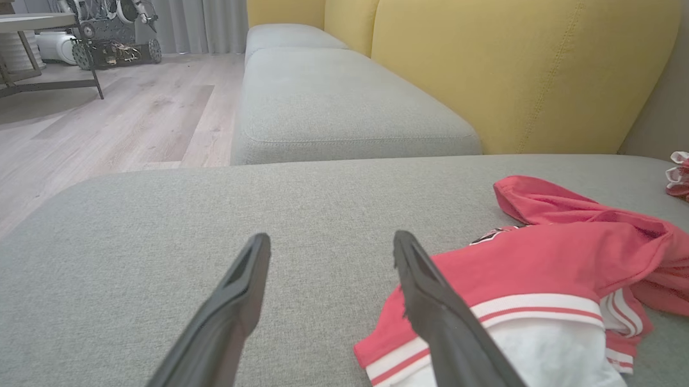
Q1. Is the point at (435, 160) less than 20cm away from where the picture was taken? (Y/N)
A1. N.

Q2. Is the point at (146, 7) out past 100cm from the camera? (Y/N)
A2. Y.

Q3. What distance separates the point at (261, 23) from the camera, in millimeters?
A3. 2672mm, roughly.

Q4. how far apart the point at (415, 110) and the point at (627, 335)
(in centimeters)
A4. It's about 62.1cm.

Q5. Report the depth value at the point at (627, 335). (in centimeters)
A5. The point at (627, 335) sits about 22.5cm away.

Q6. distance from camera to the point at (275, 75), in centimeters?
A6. I'd estimate 98.0cm.

